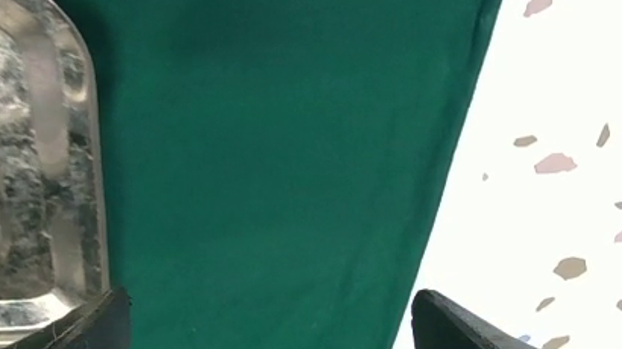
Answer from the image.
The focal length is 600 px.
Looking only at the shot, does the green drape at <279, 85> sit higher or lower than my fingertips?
The green drape at <279, 85> is higher in the shot.
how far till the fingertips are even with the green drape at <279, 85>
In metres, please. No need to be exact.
0.09 m from the fingertips.
